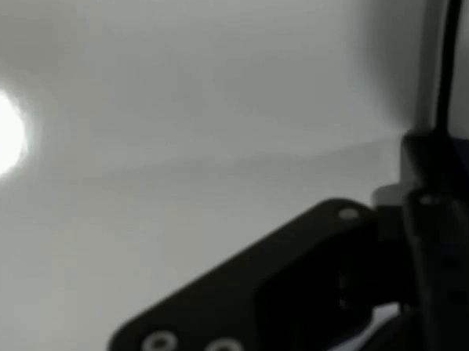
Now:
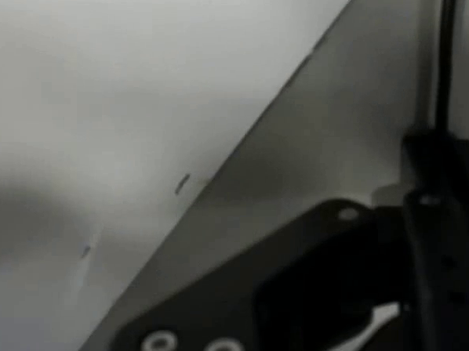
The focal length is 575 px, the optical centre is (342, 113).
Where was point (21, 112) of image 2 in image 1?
hidden
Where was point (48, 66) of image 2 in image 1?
hidden
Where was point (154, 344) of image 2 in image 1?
on the gripper
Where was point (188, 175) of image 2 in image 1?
hidden
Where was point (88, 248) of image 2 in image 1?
hidden
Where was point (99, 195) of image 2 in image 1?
hidden
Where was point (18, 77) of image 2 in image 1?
hidden
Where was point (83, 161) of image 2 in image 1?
hidden
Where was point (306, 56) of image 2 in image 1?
out of view
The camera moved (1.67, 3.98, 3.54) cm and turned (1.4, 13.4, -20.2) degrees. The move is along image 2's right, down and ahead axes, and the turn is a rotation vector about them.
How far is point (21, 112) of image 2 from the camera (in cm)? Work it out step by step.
In image 1: hidden, so can't triangulate
Depth by eye ≈ 14.7 cm
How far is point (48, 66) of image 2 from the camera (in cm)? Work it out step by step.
In image 1: hidden, so can't triangulate
Depth by eye ≈ 14.3 cm
